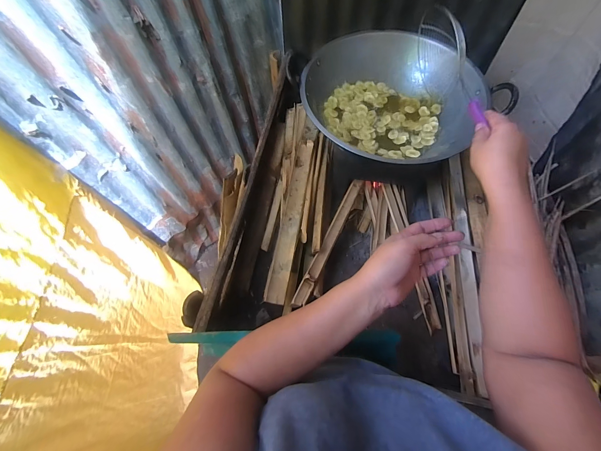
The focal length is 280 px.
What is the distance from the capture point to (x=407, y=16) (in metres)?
0.826

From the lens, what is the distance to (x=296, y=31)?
0.906 metres

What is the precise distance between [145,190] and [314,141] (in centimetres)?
60.1

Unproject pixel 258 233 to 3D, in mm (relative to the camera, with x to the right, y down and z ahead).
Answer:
(-114, 21, 741)

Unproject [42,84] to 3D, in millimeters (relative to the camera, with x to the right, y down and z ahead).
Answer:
(-524, -286, 559)

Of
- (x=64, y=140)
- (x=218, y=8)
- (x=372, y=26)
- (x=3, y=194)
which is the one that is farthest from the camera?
(x=372, y=26)

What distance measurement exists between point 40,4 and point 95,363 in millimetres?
913

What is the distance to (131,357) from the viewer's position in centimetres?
100.6

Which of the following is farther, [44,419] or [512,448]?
[44,419]

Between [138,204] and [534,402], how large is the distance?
1079 millimetres

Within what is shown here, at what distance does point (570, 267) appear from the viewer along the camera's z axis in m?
0.659

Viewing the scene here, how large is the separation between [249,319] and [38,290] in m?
0.496

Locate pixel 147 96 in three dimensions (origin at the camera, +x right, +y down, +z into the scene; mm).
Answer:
(-421, -356, 759)

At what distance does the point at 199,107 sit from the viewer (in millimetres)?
898

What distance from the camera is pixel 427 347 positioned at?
657 mm

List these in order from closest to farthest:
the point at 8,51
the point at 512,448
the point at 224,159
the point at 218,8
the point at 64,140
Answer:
the point at 512,448 → the point at 8,51 → the point at 64,140 → the point at 218,8 → the point at 224,159

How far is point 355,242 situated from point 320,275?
6.58 inches

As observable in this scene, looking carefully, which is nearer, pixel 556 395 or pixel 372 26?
pixel 556 395

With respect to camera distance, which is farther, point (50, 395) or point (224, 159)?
point (224, 159)

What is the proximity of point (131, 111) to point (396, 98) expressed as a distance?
704 mm

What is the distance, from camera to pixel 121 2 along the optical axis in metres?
0.580

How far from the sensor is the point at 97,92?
0.643 meters

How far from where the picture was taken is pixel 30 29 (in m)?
0.506
